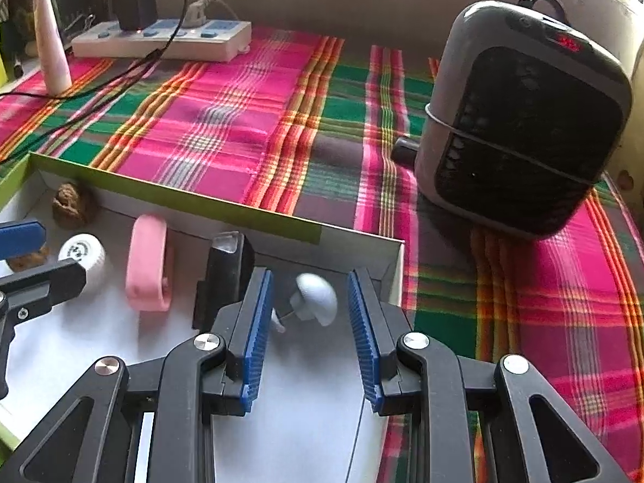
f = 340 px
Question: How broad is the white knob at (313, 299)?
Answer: 0.8 in

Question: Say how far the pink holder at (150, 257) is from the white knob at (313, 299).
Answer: 3.0 in

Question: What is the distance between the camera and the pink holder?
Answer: 5.6 in

